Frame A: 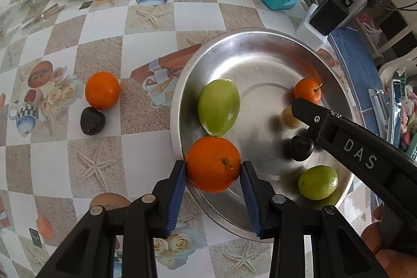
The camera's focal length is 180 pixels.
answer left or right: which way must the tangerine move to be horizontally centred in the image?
left
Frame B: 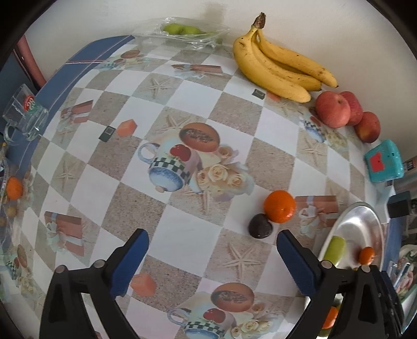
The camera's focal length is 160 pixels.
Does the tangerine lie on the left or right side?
right
